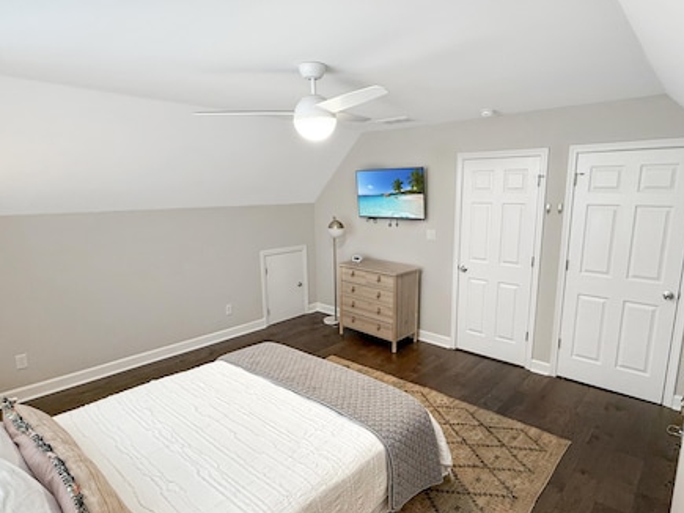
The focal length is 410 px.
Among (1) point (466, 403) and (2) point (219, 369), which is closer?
(2) point (219, 369)

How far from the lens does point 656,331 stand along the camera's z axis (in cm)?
297

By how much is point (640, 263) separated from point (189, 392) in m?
3.30

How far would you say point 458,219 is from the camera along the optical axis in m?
3.99

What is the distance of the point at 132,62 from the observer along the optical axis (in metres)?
2.26

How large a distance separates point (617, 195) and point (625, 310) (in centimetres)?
91

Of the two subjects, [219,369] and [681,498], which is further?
[219,369]

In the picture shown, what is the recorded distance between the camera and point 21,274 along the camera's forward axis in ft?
10.9

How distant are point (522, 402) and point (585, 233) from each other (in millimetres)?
1464

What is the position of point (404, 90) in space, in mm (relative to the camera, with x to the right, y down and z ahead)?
(447, -1148, 2844)

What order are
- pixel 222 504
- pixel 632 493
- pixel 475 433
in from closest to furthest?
pixel 222 504 → pixel 632 493 → pixel 475 433

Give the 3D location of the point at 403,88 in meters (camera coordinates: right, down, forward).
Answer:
(0.43, -1.14, 2.81)

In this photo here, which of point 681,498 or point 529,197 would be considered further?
point 529,197

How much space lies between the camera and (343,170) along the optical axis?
5004 mm

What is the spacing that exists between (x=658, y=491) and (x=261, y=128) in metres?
3.95

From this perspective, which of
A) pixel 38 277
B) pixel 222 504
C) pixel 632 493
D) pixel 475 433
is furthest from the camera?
pixel 38 277

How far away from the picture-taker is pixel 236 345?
4.47m

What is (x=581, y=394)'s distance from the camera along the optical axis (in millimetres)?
3223

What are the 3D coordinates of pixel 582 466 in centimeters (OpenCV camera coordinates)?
(150, 130, 239)

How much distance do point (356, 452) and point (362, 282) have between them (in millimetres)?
2718

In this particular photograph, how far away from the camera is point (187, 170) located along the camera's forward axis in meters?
3.84

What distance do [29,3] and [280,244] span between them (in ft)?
11.9

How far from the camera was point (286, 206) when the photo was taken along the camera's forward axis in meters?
5.17
